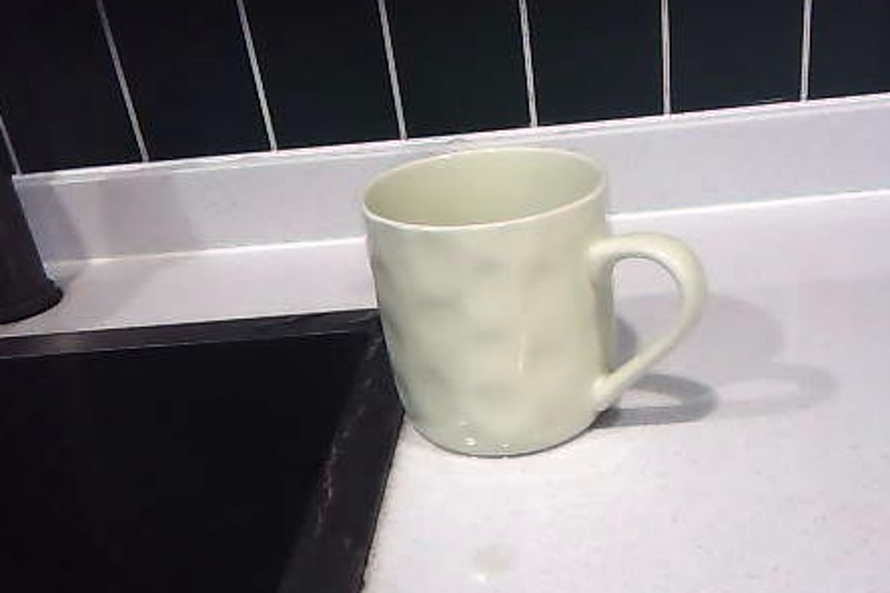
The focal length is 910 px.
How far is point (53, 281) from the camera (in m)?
0.516
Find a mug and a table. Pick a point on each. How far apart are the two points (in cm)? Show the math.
Mug: pixel (484, 303), depth ≈ 29.7 cm
Table: pixel (832, 543), depth ≈ 27.5 cm
Gap across the image ≈ 12.9 cm
Depth gap = 29.7 - 27.5 = 2.2 cm
Distance = √(gap across the image² + depth gap²) = √(12.9² + 2.2²) = 13.1 cm
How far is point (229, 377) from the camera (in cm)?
43.8
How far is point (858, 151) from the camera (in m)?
0.522
